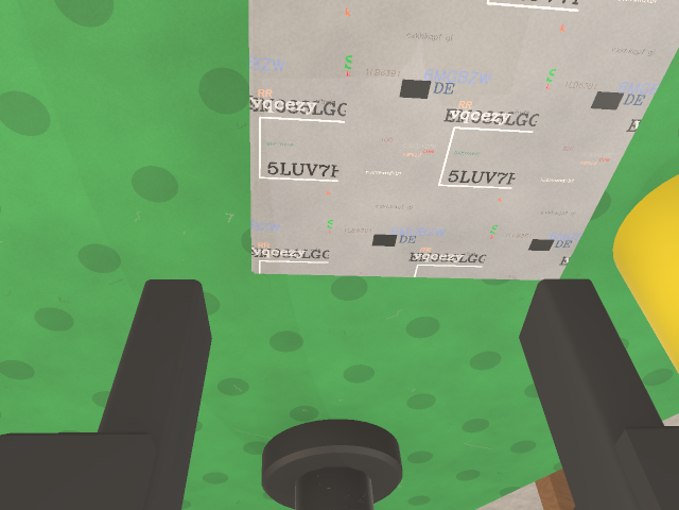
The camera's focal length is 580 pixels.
Does point [415, 490] lie farther from the camera than the book seen at [441, 130]?
Yes.

For this image, is point [73, 109] less than 10 cm away from the camera?
No.

I'd like to know the distance between point [538, 118] and the book seen at [441, 130]. Measure in cm.
2.9 cm.

depth of point [215, 163]
Measure in cm.
21.5 cm.

i need the depth for point [538, 118]
Measure in cm.
17.1 cm.

What's the depth to point [434, 505]? Measure in cm.
44.4 cm.

What's the camera depth reading for point [373, 67]? Measure in cm.
15.6 cm.

How far from point [215, 163] is point [73, 109]? Measure in cm.
5.1 cm.

